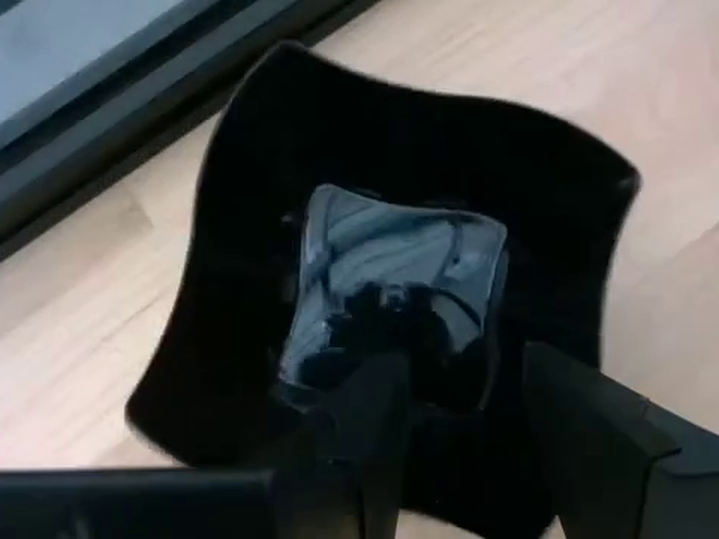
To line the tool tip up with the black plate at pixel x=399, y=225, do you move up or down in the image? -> up
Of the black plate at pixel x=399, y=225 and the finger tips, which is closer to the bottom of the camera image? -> the finger tips
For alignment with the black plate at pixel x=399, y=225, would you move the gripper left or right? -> left
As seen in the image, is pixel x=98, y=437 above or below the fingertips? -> below
